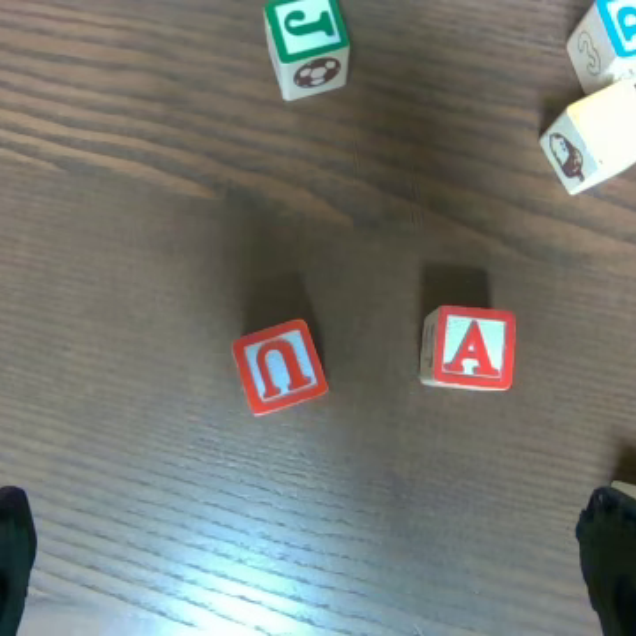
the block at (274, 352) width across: 3.0 centimeters
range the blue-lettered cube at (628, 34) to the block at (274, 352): 19.4 centimeters
